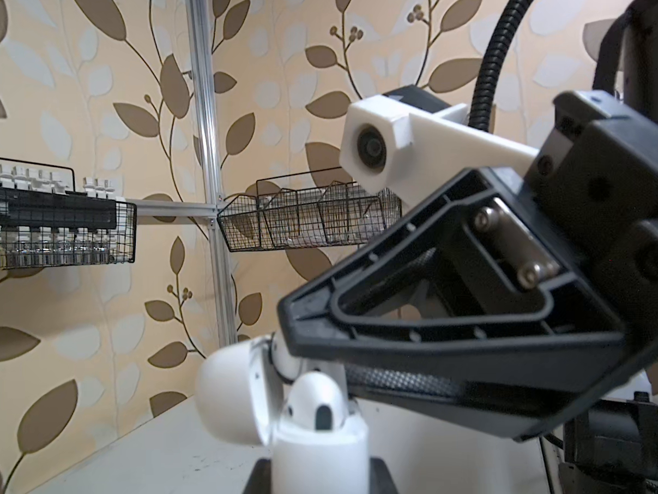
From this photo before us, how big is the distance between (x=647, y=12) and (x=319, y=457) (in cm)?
18.9

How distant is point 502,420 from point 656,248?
0.189 ft

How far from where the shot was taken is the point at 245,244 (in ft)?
2.999

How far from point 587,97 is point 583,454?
37.8 centimetres

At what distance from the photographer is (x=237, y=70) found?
37.00 inches

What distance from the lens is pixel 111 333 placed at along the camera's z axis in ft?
2.275

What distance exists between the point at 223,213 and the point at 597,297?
3.022 ft

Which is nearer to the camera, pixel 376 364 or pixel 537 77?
pixel 376 364

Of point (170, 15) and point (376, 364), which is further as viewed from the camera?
point (170, 15)

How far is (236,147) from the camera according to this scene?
0.953 metres

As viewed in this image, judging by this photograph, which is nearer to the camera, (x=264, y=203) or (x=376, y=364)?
(x=376, y=364)

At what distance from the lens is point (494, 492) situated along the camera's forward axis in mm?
458

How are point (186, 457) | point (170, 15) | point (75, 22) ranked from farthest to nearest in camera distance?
point (170, 15), point (75, 22), point (186, 457)

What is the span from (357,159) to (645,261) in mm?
121

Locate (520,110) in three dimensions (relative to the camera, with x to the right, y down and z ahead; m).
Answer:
(0.346, -0.228, 0.685)

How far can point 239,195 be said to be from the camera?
3.099 feet

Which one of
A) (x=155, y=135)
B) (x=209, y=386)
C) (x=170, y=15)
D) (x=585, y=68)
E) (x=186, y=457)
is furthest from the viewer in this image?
(x=170, y=15)

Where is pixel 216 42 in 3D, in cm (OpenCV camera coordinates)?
(-29.2, -48.8, 96.4)

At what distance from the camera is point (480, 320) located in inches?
3.51

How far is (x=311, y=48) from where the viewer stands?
85.2cm

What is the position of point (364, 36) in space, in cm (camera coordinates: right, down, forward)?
(7.3, -41.0, 79.8)

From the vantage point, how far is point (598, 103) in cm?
10.7

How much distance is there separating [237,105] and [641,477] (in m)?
0.968
